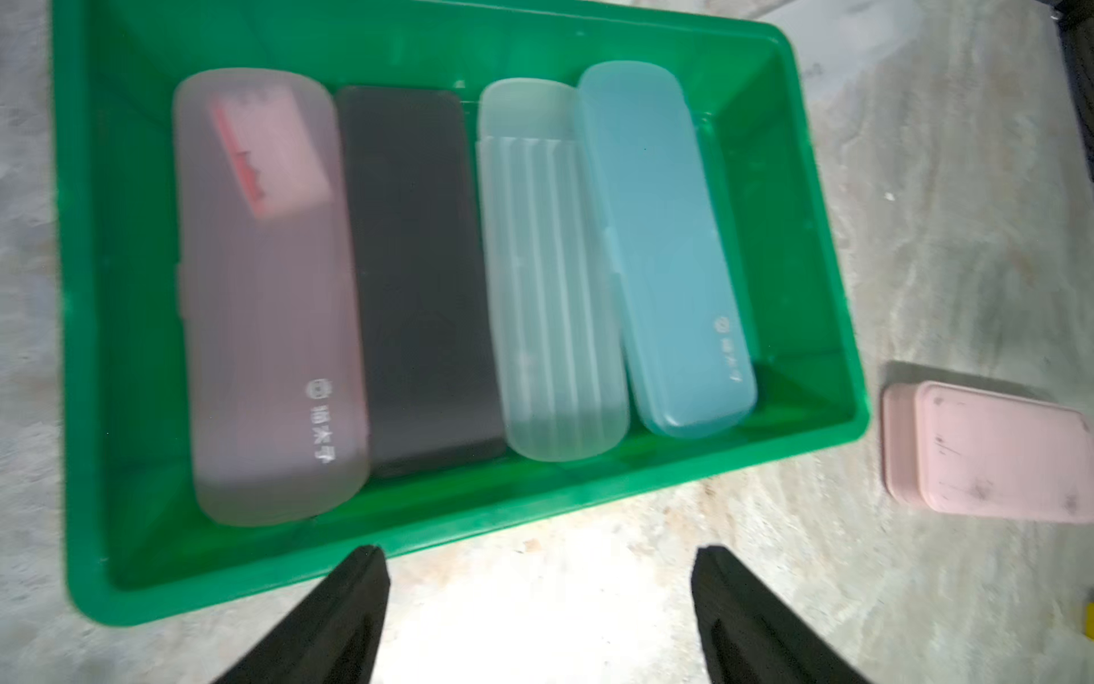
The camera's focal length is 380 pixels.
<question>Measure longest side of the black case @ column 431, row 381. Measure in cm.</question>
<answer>Roughly 19.4 cm</answer>
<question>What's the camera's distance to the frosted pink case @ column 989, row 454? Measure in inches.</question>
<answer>Roughly 11.3 in</answer>
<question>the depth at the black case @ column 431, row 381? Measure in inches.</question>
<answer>Roughly 7.8 in</answer>
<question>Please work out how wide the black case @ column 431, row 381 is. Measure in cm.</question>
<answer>Roughly 6.5 cm</answer>
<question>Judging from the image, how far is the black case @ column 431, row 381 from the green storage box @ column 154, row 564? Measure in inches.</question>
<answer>Roughly 4.7 in</answer>
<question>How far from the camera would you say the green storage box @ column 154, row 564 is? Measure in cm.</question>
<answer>Roughly 14.3 cm</answer>
